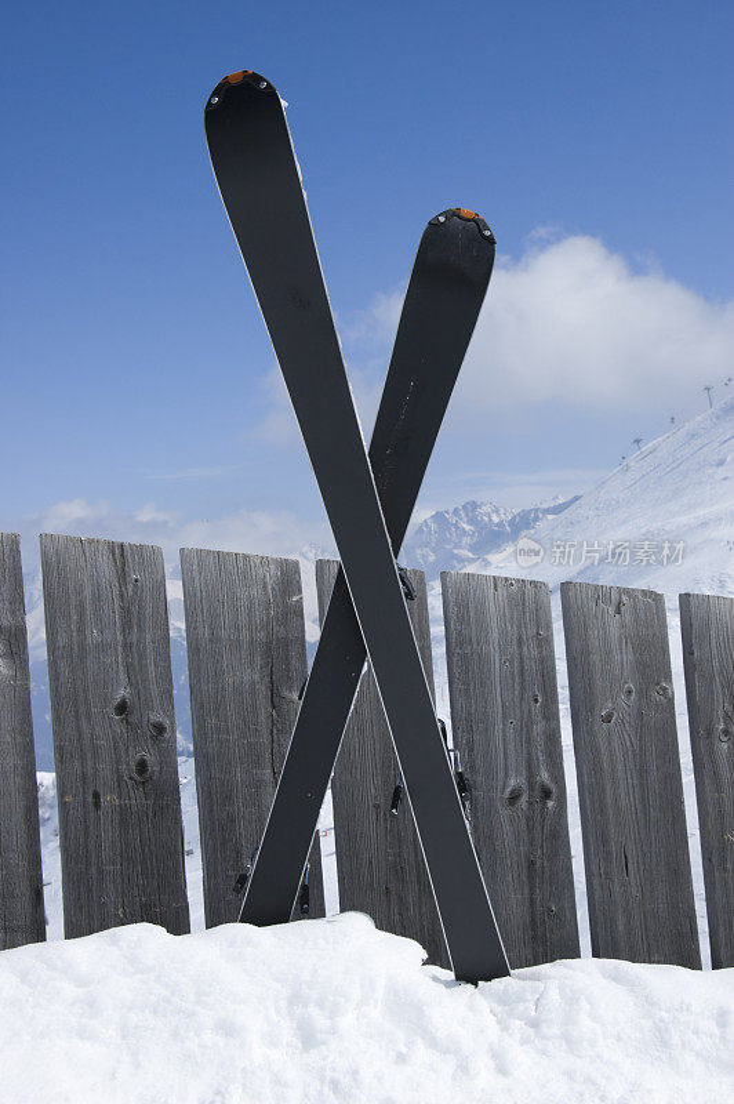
1. Need to know how long the black ski at (x=344, y=486) is before moving on.
~1.50 meters
2. Length of the straight line joining the black ski at (x=344, y=486) and the ski tip at (x=236, y=83)?
~0.66 meters
